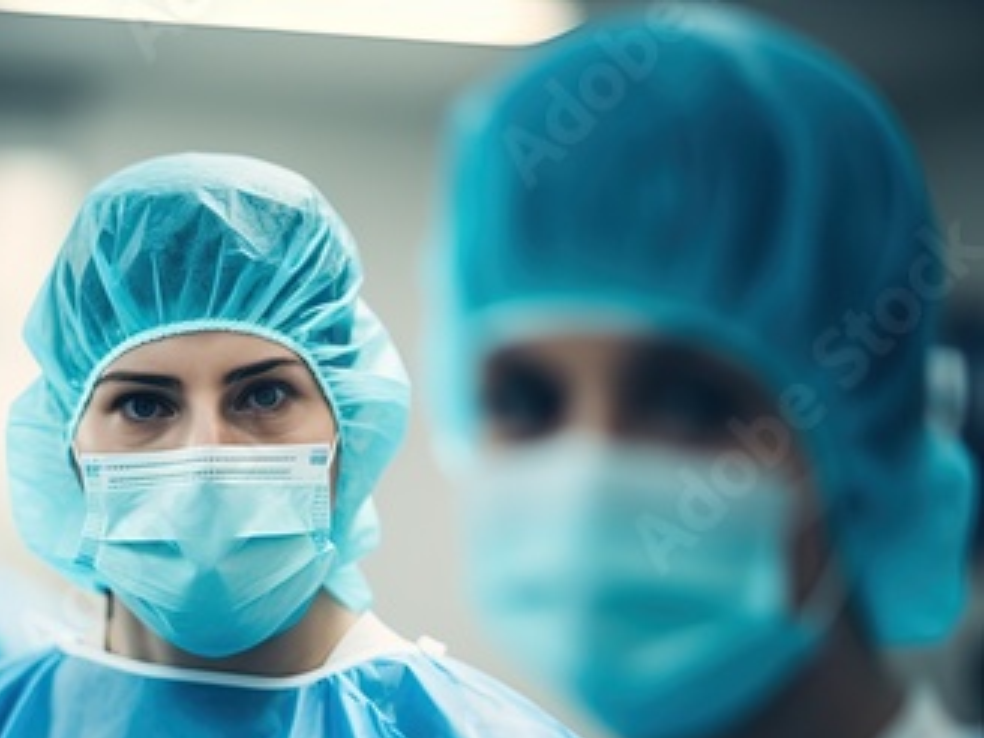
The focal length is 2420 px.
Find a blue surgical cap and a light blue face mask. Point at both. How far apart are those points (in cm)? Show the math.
Blue surgical cap: pixel (724, 262), depth ≈ 87.6 cm
Light blue face mask: pixel (643, 583), depth ≈ 88.2 cm
Difference across the image ≈ 12.0 cm
Depth difference = 88.2 − 87.6 = 0.6 cm
Distance = √(difference across the image² + depth difference²) = √(12.0² + 0.6²) = 12.0 cm
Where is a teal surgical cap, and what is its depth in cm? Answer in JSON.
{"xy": [202, 286], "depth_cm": 123.3}
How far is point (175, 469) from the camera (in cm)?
121.4
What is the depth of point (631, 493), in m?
0.88
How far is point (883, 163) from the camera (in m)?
0.90
